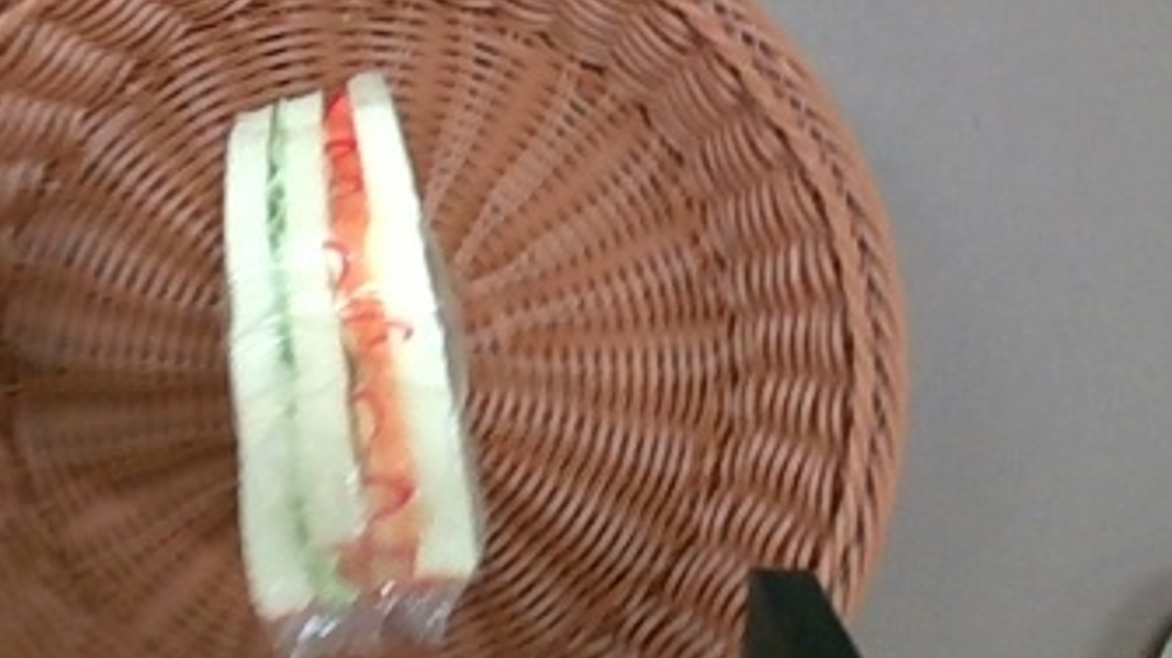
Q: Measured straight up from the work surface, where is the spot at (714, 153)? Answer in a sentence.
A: Its height is 0.027 meters.
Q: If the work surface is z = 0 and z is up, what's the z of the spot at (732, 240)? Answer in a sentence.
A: Its height is 0.017 meters.
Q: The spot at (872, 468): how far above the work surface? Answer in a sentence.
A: It's 0.057 meters up.
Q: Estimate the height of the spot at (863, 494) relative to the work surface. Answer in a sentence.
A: It's 0.059 meters up.
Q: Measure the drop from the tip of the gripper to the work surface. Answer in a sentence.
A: The drop is 0.253 meters.
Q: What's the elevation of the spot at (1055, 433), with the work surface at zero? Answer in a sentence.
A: Its height is 0.000 meters.
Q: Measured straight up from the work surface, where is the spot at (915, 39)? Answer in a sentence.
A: It's 0.000 meters up.
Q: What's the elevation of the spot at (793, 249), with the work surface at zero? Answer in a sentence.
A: It's 0.040 meters up.
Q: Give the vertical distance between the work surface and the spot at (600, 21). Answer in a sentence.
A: It's 0.032 meters up.
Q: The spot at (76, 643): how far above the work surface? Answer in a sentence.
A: It's 0.024 meters up.
